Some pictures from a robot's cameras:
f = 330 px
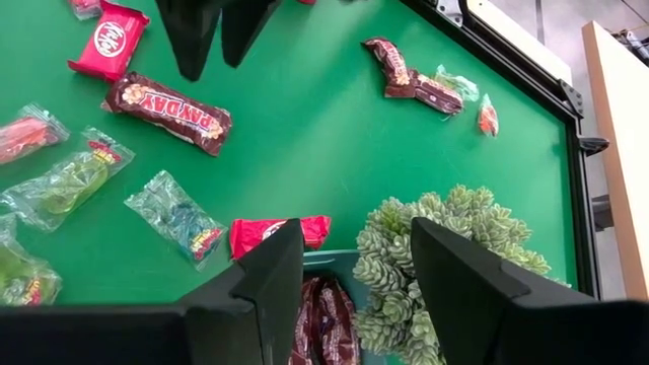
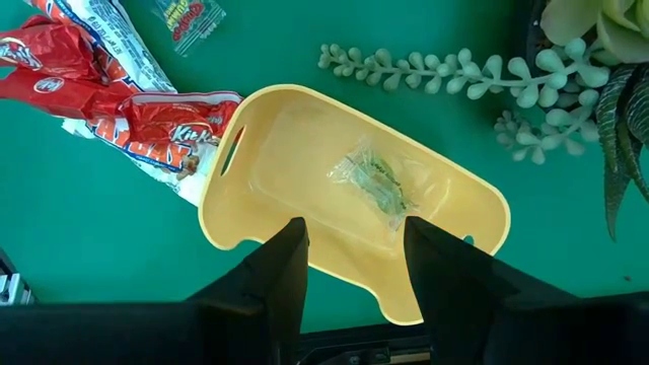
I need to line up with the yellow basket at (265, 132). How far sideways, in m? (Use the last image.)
0.049 metres left

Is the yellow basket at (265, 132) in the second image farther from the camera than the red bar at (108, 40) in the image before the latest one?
nope

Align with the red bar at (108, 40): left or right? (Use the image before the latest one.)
left

